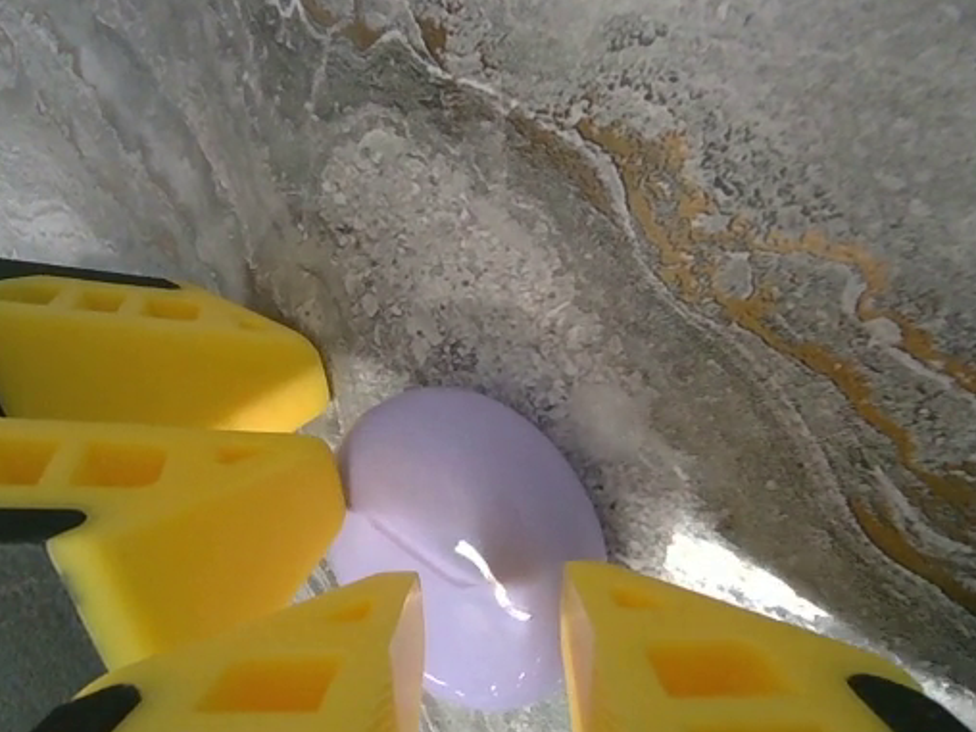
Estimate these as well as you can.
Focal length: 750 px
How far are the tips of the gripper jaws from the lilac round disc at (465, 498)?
17 mm, roughly.

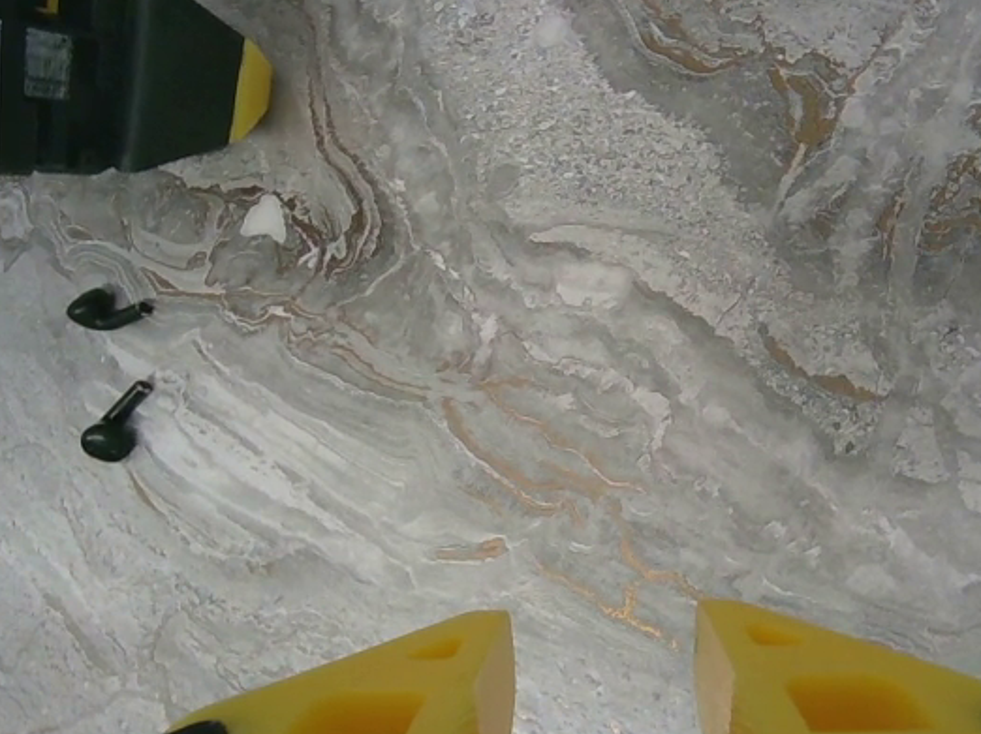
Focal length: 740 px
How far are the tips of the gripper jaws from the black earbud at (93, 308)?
281 mm, roughly.

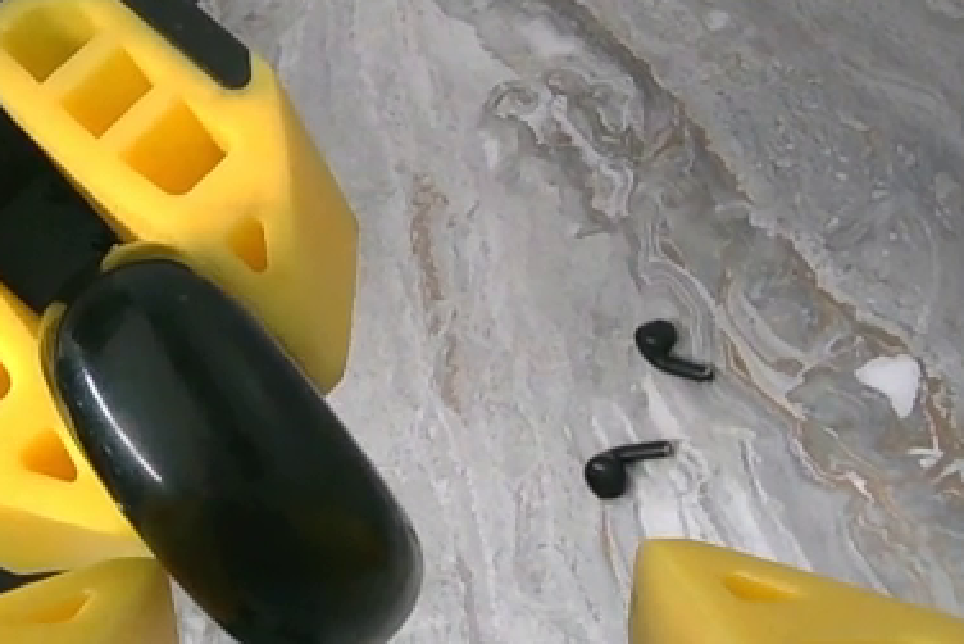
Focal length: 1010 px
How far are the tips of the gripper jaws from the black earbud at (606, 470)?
283 mm, roughly.

